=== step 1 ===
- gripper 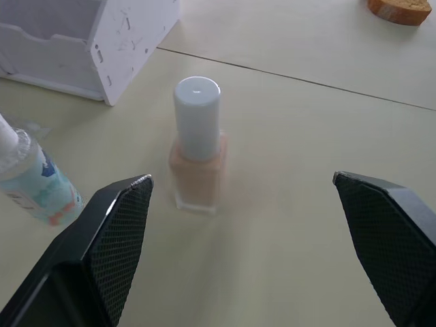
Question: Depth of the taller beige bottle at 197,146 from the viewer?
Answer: 0.154 meters

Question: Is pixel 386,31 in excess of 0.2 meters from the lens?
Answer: yep

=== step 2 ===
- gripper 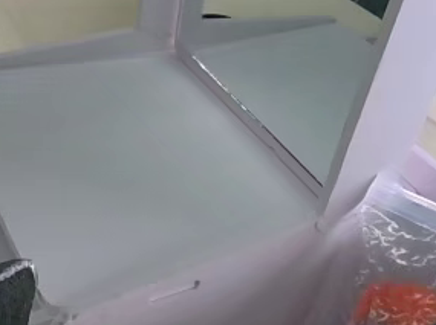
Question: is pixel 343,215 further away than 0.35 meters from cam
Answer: nope

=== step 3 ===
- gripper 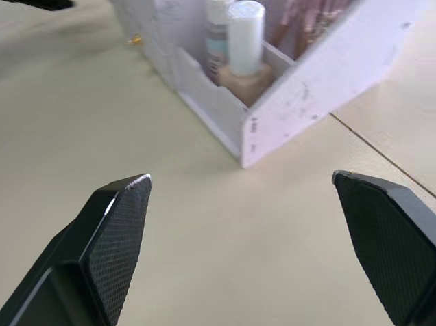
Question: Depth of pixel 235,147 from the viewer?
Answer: 0.249 meters

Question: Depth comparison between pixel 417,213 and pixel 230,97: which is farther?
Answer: pixel 230,97

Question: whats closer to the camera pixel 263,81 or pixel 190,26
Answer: pixel 263,81

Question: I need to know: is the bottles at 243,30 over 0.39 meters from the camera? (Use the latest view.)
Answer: nope

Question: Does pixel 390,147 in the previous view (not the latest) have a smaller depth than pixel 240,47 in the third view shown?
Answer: nope

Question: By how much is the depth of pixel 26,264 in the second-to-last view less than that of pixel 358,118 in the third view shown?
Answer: 0.188 meters

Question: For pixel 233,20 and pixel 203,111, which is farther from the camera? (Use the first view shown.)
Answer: pixel 233,20

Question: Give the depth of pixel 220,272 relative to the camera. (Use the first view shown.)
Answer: 0.191 meters

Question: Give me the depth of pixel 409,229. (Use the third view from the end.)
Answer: 0.063 meters

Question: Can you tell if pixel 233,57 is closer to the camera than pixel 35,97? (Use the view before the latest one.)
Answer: nope

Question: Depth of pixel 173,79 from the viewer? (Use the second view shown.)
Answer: 0.330 meters

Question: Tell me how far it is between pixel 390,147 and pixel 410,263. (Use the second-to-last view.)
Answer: 0.053 meters

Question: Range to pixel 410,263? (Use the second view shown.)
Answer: 0.257 meters

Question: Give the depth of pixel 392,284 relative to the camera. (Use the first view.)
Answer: 0.069 meters

